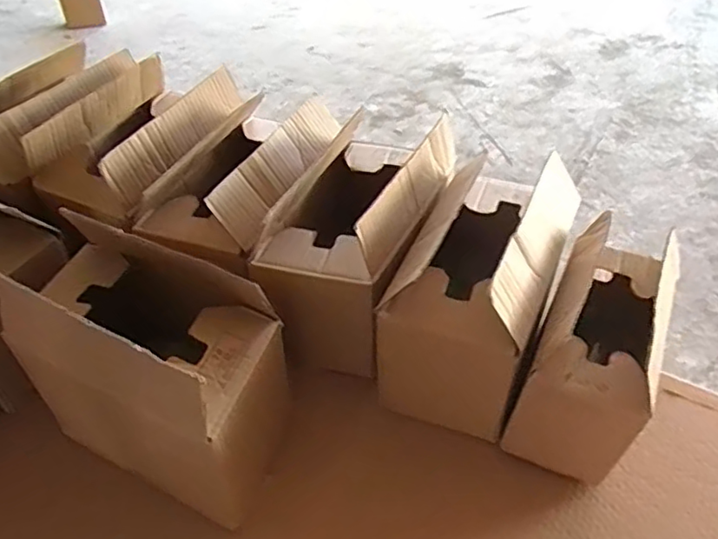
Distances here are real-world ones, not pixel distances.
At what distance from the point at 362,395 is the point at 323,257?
0.548 ft

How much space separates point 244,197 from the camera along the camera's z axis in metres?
0.630

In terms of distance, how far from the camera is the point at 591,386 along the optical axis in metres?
0.511

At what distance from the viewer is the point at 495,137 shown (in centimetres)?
234.0

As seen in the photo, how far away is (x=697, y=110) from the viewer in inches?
99.13

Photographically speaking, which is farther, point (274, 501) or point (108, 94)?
point (108, 94)

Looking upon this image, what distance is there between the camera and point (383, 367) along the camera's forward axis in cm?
66.4

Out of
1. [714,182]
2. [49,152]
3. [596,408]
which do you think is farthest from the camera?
[714,182]

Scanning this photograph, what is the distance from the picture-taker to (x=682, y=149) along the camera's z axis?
2331mm

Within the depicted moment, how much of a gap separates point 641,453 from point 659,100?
232.9 cm

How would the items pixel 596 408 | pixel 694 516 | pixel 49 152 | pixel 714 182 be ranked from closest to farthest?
pixel 596 408, pixel 694 516, pixel 49 152, pixel 714 182

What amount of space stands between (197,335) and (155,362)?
0.232ft

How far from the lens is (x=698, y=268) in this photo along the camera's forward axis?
1897 millimetres

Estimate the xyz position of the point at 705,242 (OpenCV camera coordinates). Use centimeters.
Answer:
(111.7, -8.8, 195.4)

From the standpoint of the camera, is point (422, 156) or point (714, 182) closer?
point (422, 156)

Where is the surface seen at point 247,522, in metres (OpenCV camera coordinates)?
(-0.110, 0.248, 0.594)

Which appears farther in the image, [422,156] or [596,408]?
[422,156]

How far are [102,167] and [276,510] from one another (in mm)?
381

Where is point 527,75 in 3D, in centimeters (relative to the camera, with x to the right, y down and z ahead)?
(75.8, -87.3, 272.5)

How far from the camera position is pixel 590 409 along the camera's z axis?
51.8cm

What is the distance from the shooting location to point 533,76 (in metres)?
2.718

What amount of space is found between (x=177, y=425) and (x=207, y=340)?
0.079 metres

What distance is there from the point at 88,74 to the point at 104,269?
270 mm
